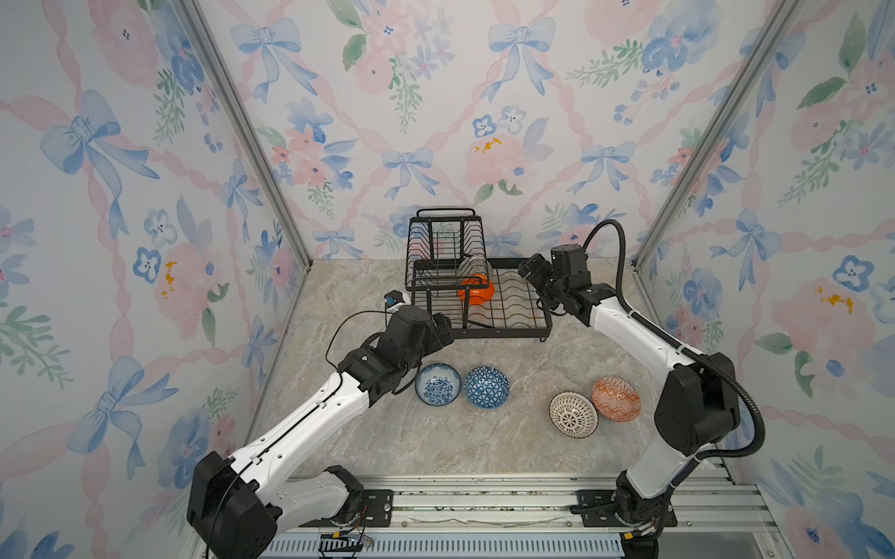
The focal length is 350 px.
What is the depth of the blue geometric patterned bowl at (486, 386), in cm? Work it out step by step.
Endpoints: (477, 367), (496, 406)
Real span ~ 10.9 cm
Span in the image = sqrt((496 - 477)**2 + (406 - 367)**2) = 43 px
Depth = focal length * real span / span in the image = 350 * 10.9 / 43 = 88.7 cm
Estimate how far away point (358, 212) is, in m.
1.109
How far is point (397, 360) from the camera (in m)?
0.572
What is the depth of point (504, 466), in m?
0.814
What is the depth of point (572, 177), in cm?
101.5
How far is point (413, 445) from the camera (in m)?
0.843
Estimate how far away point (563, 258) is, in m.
0.690
